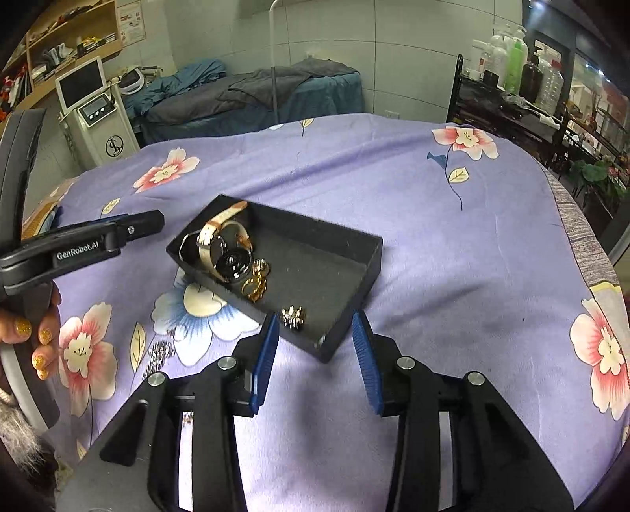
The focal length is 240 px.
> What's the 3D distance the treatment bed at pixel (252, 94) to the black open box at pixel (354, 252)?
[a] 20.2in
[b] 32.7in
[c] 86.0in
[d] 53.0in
[b]
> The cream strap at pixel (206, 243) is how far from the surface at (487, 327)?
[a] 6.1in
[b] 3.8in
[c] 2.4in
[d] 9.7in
[d]
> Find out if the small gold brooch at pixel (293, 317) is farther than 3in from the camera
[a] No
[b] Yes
[b]
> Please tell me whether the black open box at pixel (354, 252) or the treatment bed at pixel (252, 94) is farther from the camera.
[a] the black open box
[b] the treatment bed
[b]
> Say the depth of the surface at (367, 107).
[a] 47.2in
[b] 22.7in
[a]
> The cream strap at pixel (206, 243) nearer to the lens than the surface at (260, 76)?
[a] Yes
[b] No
[a]
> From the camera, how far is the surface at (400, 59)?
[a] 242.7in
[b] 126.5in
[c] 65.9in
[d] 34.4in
[d]
